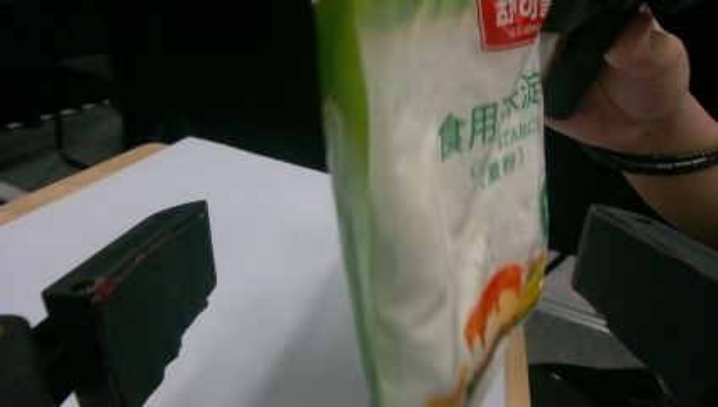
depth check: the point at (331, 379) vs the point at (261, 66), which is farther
the point at (261, 66)
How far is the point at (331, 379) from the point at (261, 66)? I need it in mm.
806 mm
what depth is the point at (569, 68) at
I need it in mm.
214 mm
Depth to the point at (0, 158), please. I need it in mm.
1664 mm
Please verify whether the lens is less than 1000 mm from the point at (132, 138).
nope
